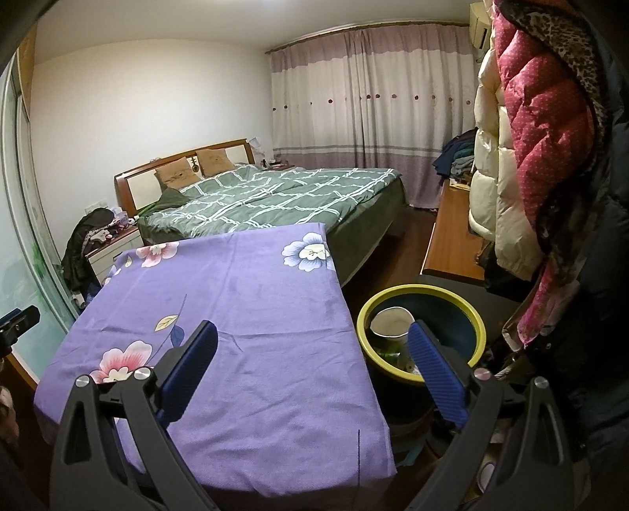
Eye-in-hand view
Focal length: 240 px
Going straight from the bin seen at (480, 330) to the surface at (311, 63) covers 3.7 metres.
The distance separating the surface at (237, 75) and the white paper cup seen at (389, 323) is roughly 3.7 metres.
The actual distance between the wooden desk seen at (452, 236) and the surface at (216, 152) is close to 2.7 metres.
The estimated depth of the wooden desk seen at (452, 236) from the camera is 0.9 metres.
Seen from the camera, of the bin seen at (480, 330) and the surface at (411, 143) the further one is the surface at (411, 143).
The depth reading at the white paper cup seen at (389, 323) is 0.4 metres.
